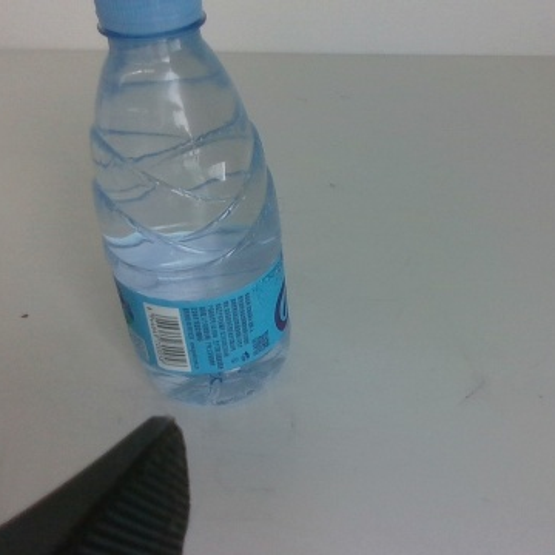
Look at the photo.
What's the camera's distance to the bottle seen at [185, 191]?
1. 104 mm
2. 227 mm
2.

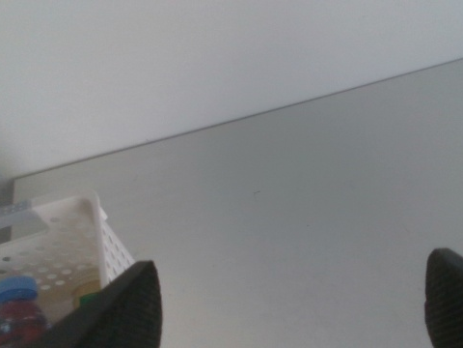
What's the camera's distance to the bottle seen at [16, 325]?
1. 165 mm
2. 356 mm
2.

